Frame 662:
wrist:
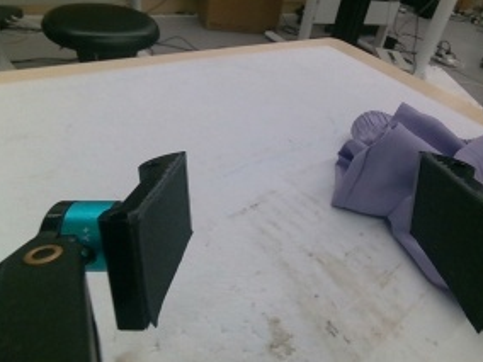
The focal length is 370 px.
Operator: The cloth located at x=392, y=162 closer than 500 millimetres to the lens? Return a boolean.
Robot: true
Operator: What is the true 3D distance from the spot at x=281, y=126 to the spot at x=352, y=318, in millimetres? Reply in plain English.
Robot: Straight-line distance, the spot at x=281, y=126 to the spot at x=352, y=318: 207 millimetres.
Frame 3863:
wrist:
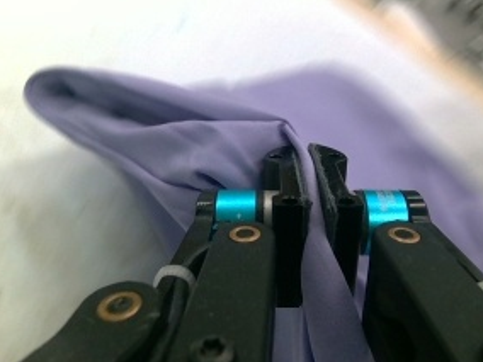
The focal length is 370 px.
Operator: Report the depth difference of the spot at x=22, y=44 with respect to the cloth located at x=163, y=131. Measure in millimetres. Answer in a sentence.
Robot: Depth-wise, the spot at x=22, y=44 exceeds the cloth located at x=163, y=131 by 82 millimetres.
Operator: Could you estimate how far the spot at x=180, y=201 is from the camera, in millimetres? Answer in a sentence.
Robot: The camera is separated from the spot at x=180, y=201 by 120 millimetres.
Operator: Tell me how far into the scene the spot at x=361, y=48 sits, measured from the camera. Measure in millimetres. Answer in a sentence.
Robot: Seen from the camera, the spot at x=361, y=48 lies at a depth of 330 millimetres.
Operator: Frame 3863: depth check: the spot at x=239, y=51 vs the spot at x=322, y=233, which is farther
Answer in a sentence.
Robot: Of the pair the spot at x=239, y=51 and the spot at x=322, y=233, the one farther out is the spot at x=239, y=51.
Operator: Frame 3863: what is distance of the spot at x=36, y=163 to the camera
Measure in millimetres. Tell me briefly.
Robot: The depth of the spot at x=36, y=163 is 162 millimetres.
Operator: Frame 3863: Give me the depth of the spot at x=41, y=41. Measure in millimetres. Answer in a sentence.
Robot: The z-distance from the camera to the spot at x=41, y=41 is 215 millimetres.
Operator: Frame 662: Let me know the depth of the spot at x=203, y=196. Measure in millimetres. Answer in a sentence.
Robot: The spot at x=203, y=196 lies at roughly 270 millimetres from the camera.
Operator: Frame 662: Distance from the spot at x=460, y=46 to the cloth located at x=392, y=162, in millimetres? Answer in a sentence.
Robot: The cloth located at x=392, y=162 and the spot at x=460, y=46 sit about 3507 millimetres from each other.
